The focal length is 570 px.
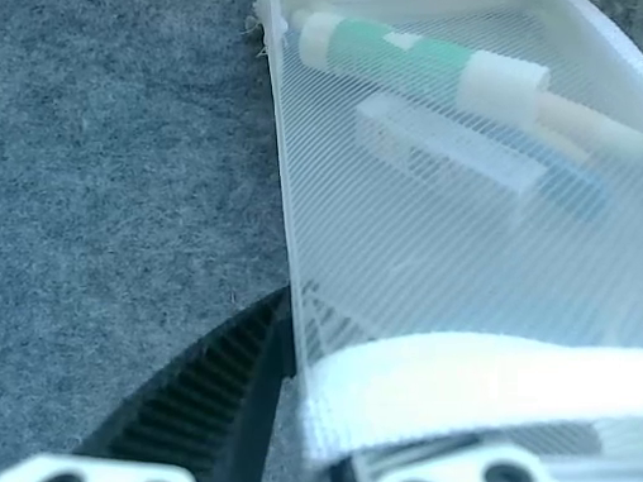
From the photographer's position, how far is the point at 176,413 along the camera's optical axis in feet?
0.29

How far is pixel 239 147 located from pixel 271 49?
4.4 cm

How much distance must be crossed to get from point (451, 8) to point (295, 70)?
3.00 inches

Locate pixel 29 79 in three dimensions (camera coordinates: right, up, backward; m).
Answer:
(-0.128, 0.071, -0.247)

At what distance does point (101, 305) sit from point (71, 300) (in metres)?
0.01

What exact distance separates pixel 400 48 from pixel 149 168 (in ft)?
0.39

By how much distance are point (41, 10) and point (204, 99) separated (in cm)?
8.6

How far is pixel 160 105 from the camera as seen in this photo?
0.25 m

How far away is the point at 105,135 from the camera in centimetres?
24.4

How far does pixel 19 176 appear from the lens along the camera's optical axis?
0.24 meters

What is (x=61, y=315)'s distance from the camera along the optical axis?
0.23 metres

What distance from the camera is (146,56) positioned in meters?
0.25

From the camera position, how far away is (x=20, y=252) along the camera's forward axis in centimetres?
23.7

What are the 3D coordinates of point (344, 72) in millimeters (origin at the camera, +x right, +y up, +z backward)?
(10, 72, -240)

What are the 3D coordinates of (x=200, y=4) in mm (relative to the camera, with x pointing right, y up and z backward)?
(-54, 107, -252)

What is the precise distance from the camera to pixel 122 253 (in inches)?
9.36

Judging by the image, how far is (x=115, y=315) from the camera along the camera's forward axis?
9.24 inches

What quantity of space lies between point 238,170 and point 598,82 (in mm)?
153
